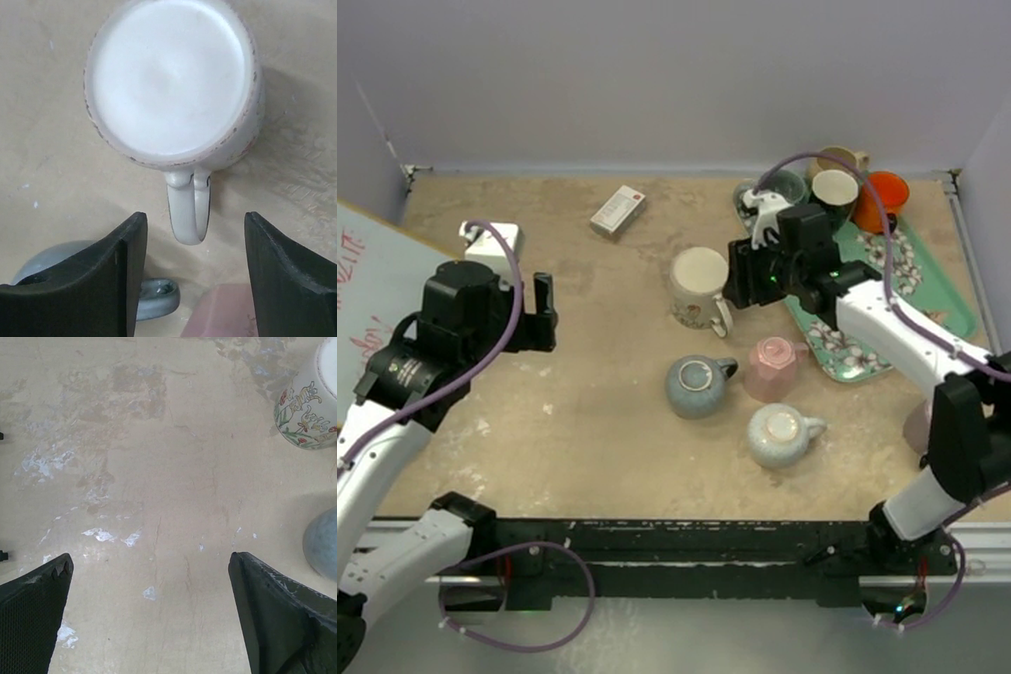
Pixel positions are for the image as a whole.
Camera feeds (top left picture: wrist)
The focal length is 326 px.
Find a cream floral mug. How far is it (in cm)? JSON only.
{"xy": [175, 83], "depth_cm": 17.3}
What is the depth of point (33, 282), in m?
0.071
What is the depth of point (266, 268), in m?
0.101
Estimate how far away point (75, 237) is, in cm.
31.1
